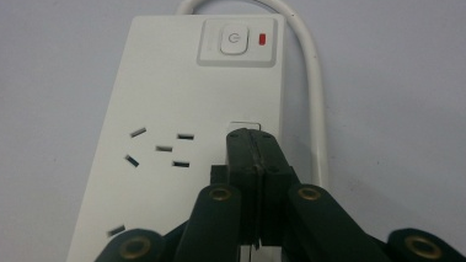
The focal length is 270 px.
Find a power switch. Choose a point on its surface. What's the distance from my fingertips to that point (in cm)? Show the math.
Where the fingertips would meet: at (245, 151), depth ≈ 11.2 cm
Power switch: at (235, 32), depth ≈ 13.3 cm
Forward = object depth - fingertip depth = 13.3 - 11.2 = 2.1 cm
Right of the fingertips ≈ -0.3 cm
Down from the fingertips ≈ -5.8 cm
Total distance = sqrt(forward^2 + right^2 + down^2) = sqrt(2.1^2 + (-0.3)^2 + (-5.8)^2) = 6.2 cm
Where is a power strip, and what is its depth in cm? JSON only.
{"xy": [197, 90], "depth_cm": 12.9}
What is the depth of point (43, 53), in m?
0.186
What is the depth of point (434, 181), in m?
0.122
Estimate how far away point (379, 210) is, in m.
0.122
